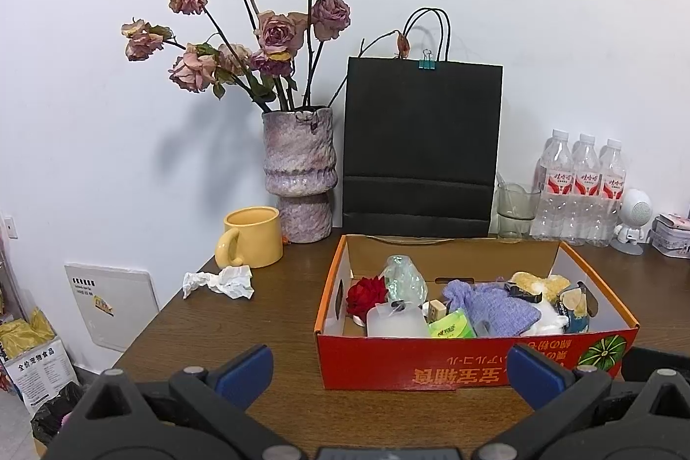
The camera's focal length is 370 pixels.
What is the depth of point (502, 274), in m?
0.540
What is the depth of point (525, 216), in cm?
67.2
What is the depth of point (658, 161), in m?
0.654
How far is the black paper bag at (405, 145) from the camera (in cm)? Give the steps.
Real span: about 25.4 cm
Opposite edges: (342, 141), (497, 153)
Apparent span = sqrt((497 - 342)^2 + (153 - 141)^2) = 155 px
Distance from the camera = focal length * real span / apparent span = 370 * 25.4 / 155 = 60.6 cm
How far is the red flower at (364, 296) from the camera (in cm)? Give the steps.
Real span: about 6.1 cm
Opposite edges: (347, 313), (384, 278)
Apparent span = sqrt((384 - 347)^2 + (313 - 278)^2) = 51 px
Distance from the camera = focal length * real span / apparent span = 370 * 6.1 / 51 = 44.3 cm
